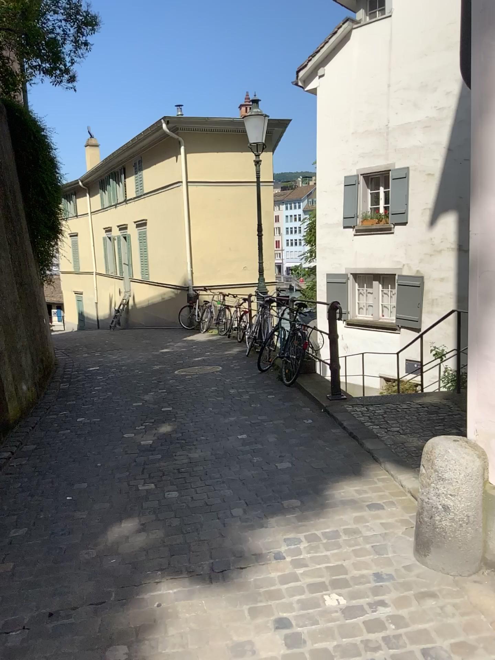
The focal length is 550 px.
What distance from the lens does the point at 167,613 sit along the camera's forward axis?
2.24 metres

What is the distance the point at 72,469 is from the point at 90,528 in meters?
1.09

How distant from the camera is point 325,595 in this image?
2270mm

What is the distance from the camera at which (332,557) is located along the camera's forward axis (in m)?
2.55

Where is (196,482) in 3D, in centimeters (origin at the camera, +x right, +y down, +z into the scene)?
(-34, 101, 361)

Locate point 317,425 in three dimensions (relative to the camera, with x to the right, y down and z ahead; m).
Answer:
(0.58, 0.82, 4.67)

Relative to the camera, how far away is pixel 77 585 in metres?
2.50

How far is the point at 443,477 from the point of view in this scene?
233cm

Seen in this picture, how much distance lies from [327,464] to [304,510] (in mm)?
718

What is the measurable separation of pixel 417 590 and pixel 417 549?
0.78ft

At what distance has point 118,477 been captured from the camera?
3.81 metres

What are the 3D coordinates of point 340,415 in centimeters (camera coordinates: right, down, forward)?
(81, 77, 484)

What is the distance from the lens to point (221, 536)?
2.83m

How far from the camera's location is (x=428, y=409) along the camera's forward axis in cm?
455

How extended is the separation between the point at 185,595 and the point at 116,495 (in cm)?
128

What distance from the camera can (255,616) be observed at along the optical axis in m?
2.16
